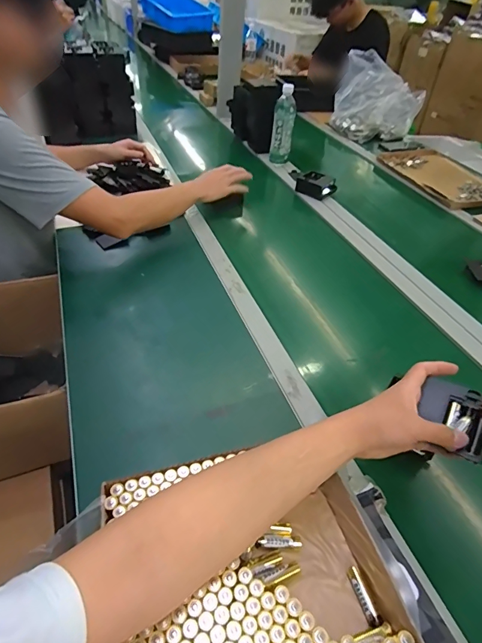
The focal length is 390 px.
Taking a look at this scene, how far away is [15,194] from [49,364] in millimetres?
376

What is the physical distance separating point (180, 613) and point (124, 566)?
8.3 centimetres

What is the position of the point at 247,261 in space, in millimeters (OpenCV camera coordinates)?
(19, -169, 1098)

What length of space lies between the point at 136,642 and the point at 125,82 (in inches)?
57.47

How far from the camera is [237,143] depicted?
1.525 meters

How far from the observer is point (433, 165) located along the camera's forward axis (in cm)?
139.0

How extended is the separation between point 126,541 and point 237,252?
2.836ft

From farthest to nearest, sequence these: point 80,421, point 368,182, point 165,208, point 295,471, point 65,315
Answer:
1. point 368,182
2. point 165,208
3. point 65,315
4. point 80,421
5. point 295,471

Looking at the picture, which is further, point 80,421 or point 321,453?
point 80,421

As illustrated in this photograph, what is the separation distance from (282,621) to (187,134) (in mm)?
1805

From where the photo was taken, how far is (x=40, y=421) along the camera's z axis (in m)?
0.628

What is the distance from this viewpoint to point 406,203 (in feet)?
4.898

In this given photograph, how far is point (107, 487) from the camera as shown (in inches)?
16.26

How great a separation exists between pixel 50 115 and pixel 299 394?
108.8 centimetres

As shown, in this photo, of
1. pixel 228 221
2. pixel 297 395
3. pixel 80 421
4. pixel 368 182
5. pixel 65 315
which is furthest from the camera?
pixel 368 182

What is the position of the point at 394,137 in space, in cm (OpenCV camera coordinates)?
(62.6, -75.1, 158.1)

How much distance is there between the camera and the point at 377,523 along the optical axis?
17.61 inches

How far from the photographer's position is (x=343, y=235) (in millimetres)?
1152

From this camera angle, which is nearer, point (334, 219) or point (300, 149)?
point (334, 219)

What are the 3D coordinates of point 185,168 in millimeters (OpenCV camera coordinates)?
(-199, -547, 1391)

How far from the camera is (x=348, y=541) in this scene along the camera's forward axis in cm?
42.8

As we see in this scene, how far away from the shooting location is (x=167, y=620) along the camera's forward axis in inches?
13.16
